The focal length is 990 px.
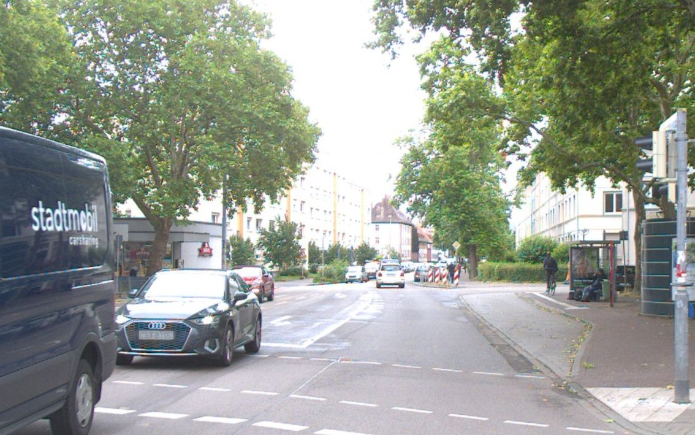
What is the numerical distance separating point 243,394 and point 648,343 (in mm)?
10724

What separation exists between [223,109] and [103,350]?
145ft

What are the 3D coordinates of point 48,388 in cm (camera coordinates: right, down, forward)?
(-225, 122, 750)

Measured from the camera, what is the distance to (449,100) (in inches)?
1398

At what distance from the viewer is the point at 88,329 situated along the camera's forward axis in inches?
331

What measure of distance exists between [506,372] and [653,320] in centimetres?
1349

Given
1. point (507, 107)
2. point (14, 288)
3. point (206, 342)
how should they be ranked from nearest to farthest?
point (14, 288) < point (206, 342) < point (507, 107)

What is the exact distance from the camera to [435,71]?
1507 inches

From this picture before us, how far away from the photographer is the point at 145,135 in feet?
190

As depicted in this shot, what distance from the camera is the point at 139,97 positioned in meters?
54.5

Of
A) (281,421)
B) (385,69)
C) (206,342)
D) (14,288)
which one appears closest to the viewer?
(14,288)

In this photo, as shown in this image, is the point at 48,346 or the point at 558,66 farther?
the point at 558,66

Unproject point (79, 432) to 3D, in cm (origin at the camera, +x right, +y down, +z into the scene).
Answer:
(-227, 174, 841)

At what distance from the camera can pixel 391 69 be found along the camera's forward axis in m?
27.2

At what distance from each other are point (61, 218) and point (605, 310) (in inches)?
1183

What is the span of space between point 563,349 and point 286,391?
382 inches

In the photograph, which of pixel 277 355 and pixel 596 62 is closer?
pixel 277 355

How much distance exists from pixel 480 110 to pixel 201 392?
25.7 m

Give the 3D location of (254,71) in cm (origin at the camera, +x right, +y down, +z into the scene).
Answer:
(-512, -769, 5521)

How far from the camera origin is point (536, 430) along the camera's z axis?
10.1 m

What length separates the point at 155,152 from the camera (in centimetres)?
6303

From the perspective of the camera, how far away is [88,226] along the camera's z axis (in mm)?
8488

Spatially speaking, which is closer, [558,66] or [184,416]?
[184,416]
